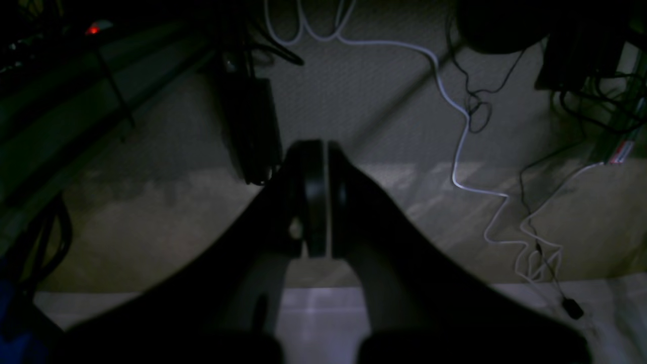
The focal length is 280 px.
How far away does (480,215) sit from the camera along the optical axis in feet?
2.75

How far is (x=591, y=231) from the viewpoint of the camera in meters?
0.92

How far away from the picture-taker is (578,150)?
71.6cm

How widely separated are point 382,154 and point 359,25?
0.29 m

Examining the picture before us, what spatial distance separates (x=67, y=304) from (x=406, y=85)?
1502mm

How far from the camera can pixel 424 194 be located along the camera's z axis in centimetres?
77.3

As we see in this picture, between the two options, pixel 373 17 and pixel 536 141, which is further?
pixel 536 141

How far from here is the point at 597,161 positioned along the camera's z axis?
2.437 ft

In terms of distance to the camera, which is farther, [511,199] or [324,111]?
[511,199]

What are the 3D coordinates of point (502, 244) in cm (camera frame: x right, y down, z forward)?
(59.9, 20.9, 92.8)

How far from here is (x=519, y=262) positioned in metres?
0.99

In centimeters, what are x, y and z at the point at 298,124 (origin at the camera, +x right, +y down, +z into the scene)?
(-5.8, -13.1, 62.7)

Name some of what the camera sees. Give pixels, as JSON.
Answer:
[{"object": "white cable", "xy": [467, 119]}]

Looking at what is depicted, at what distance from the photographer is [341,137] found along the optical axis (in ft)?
2.13

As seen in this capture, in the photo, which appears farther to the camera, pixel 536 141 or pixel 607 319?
pixel 607 319

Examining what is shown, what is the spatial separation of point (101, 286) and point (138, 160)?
26.53 inches

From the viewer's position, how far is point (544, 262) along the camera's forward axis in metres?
1.01

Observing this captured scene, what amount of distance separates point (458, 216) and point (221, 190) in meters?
0.70
